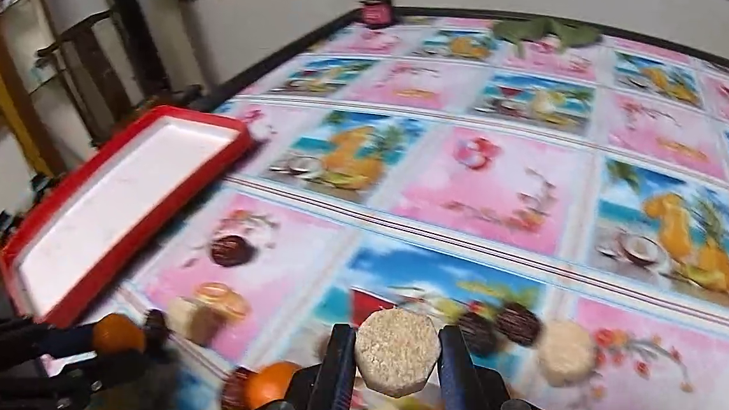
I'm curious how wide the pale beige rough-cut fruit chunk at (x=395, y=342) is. 2.5 cm
